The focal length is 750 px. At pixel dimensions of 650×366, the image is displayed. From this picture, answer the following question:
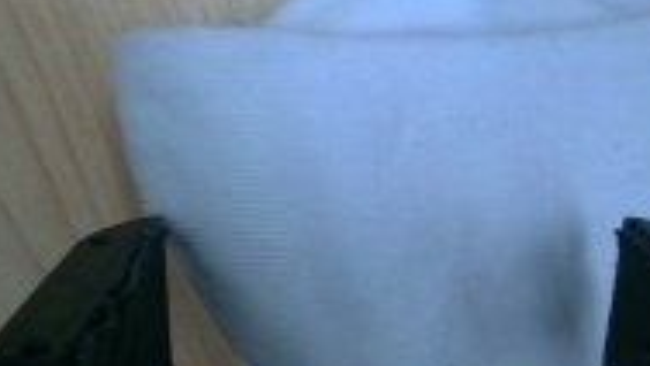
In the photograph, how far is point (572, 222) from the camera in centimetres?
9.7

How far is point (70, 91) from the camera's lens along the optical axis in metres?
0.128

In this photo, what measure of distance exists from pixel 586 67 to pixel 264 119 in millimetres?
44

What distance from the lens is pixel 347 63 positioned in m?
0.086

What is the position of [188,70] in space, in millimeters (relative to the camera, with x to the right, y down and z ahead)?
(-15, -12, 83)

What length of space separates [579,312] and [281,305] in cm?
3.9

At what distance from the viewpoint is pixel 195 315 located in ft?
0.434

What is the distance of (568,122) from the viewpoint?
0.319 ft

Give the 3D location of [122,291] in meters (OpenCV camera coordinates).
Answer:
(-0.021, 0.011, 0.078)

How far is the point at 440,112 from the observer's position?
90 millimetres

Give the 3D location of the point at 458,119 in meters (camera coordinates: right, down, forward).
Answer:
(0.016, -0.008, 0.091)

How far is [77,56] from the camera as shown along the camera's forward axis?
0.128 meters

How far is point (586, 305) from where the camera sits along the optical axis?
97 millimetres

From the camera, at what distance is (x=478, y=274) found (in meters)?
0.091

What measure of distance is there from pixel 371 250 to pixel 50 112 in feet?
0.228

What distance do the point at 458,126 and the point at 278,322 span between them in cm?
3.2

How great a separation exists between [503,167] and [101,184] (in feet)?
0.233
